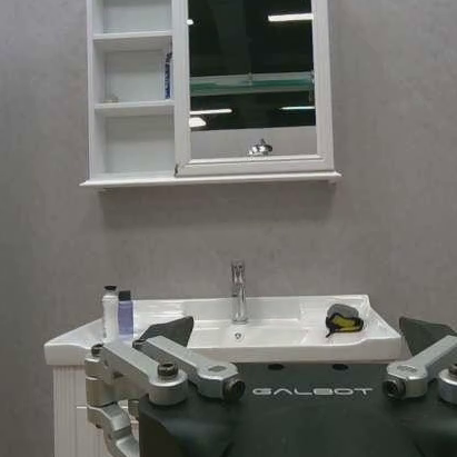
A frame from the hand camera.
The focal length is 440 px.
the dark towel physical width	0.3 ft
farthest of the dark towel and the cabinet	The cabinet
